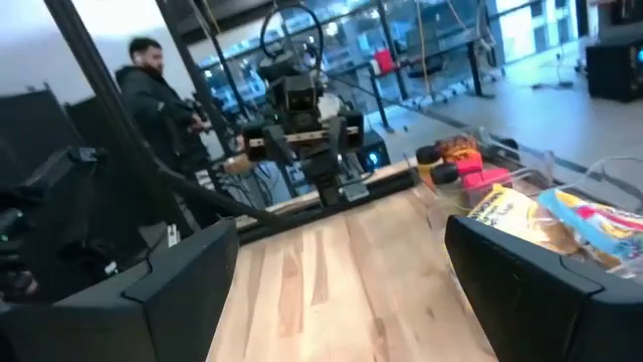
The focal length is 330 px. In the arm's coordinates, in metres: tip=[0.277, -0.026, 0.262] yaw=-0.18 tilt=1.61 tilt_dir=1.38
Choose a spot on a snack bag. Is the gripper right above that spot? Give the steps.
Snack bag: pixel (608, 227)
Going straight down, the gripper lands: below the picture
Gap right in the picture ≈ 0.208 m
Gap up in the picture ≈ 0.175 m
Picture right, in the arm's axes = (cos(yaw), sin(yaw)) = (cos(-0.18), sin(-0.18)) = (0.984, -0.179)
Picture up, in the arm's axes = (-sin(yaw), cos(yaw)) = (0.179, 0.984)
Move = gap right × picture right + gap up × picture up = 0.208 × (0.984, -0.179) + 0.175 × (0.179, 0.984) = (0.236, 0.135) m
New position = tip + move = (0.277, -0.026) + (0.236, 0.135) = (0.513, 0.109) m
Distance to move = √(0.236² + 0.135²) = 0.272 m
Lined up (within 0.02 m)? 0.272 ≥ 0.02, so no
